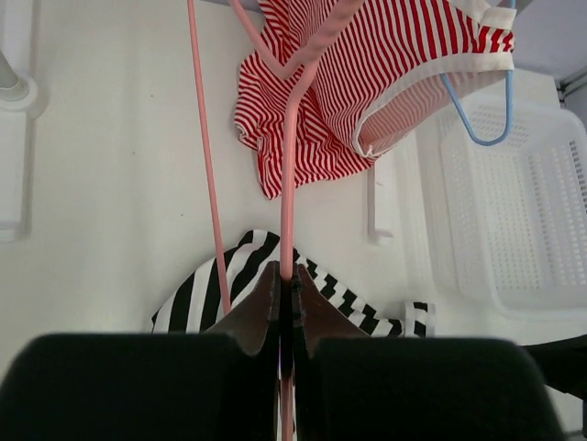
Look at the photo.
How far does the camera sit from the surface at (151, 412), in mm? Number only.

30

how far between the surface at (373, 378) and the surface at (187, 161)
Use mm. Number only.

502

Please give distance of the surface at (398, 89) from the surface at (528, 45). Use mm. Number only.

581

